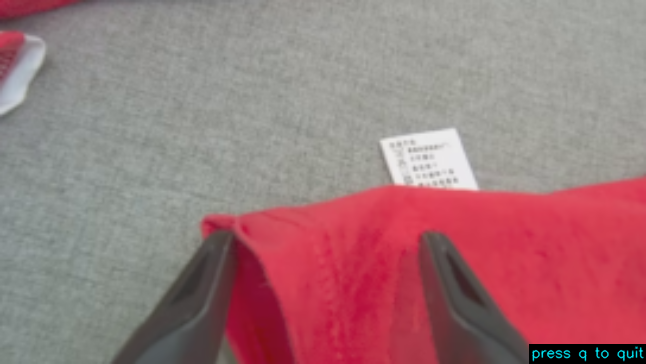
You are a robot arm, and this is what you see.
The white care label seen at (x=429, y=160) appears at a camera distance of 141 millimeters.
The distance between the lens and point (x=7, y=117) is 125 millimeters.
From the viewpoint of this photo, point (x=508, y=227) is 126 millimeters away.
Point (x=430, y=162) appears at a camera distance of 141 millimeters.
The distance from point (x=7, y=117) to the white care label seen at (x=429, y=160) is 122 millimeters.
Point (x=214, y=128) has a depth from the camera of 135 millimeters.
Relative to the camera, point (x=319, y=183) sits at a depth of 133 millimeters.
